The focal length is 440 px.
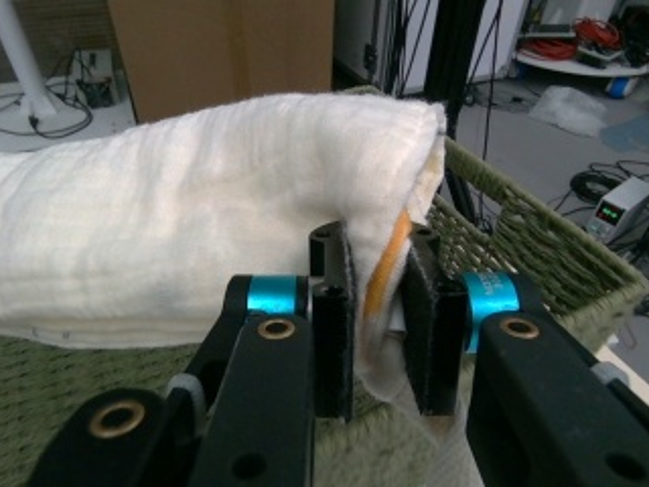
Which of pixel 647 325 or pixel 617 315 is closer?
pixel 617 315

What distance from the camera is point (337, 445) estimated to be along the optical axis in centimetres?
16.3

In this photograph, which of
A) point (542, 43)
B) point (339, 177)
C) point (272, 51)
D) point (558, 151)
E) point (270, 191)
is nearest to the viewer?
point (339, 177)

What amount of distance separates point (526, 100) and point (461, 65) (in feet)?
4.34

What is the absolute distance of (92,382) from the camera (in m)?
0.28

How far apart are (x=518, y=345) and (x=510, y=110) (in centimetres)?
235.0

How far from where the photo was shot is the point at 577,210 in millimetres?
1551

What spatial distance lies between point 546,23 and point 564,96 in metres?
0.54

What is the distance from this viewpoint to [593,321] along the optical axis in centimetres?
19.9

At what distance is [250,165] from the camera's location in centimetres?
13.8

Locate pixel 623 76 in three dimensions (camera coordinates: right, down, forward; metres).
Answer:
(1.509, -0.845, 2.207)

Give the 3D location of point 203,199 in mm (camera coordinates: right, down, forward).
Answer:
(-41, -15, 150)

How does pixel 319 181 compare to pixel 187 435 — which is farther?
pixel 319 181

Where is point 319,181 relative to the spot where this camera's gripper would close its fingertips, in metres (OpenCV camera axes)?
(-0.010, -0.023, 0.005)

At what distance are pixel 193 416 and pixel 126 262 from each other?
0.11 meters

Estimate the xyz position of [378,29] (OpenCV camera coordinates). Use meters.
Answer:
(0.222, -0.886, 1.817)

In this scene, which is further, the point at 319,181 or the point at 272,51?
the point at 272,51

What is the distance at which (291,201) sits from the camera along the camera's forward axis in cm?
13.1

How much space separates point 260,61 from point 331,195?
1589 millimetres

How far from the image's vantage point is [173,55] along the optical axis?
1438 mm

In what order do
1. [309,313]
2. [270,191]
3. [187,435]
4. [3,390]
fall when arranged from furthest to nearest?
[3,390] → [270,191] → [309,313] → [187,435]

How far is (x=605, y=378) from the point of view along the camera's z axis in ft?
0.20

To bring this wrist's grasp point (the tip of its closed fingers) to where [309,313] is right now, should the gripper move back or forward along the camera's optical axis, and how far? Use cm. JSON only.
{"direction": "back", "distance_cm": 3.3}

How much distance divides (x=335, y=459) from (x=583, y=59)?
8.719ft

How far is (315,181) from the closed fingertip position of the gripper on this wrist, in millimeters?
26

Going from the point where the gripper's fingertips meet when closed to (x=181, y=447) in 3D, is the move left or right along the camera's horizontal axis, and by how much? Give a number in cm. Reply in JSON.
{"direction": "left", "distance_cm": 2.7}

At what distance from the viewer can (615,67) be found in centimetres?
219.5
